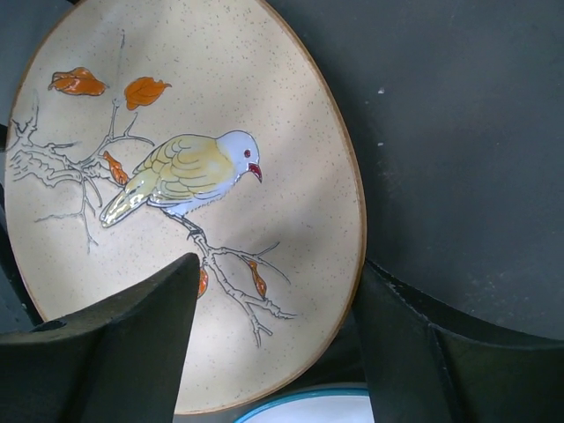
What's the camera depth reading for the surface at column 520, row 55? 12.0 centimeters
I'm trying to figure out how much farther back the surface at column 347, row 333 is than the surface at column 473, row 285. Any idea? 2.0 centimeters
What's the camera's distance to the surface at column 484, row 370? 5.2 centimeters
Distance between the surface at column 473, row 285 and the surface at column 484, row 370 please 9.3 centimeters
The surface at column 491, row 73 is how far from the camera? 12.4 centimeters
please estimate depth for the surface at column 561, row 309 12.4 centimeters
